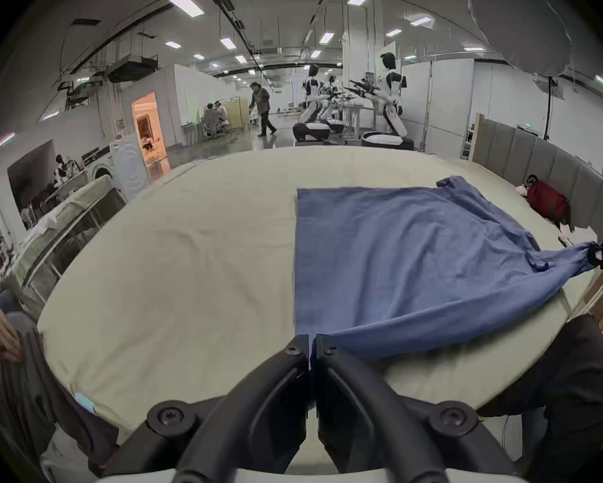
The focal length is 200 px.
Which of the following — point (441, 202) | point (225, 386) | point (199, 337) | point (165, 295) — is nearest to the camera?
point (225, 386)

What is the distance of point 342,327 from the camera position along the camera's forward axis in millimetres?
205

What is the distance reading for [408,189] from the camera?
484 millimetres

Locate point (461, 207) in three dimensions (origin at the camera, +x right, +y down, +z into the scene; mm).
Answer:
(437, -100, 423)

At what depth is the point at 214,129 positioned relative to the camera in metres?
5.57

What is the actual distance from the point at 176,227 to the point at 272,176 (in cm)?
34.5

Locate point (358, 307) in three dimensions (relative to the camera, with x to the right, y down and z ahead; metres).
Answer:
(0.068, 0.080, 0.223)

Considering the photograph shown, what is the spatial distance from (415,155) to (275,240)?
1018mm

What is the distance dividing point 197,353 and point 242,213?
0.31 meters

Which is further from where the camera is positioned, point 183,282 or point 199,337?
point 183,282

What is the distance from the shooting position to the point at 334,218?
384mm

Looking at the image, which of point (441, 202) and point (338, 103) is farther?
point (338, 103)

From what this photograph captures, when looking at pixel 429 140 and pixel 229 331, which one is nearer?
pixel 229 331

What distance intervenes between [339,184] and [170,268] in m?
0.46

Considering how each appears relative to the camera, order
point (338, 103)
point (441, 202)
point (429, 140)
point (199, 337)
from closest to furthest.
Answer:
point (199, 337)
point (441, 202)
point (429, 140)
point (338, 103)

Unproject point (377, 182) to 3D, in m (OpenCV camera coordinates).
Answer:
(0.227, -0.180, 0.550)

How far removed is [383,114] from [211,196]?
106.84 inches

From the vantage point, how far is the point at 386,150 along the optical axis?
0.98m

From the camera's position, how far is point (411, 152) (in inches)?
39.75

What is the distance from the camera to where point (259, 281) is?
10.87 inches

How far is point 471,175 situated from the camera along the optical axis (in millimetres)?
708

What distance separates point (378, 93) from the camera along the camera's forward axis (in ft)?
6.04

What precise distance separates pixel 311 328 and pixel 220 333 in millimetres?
113
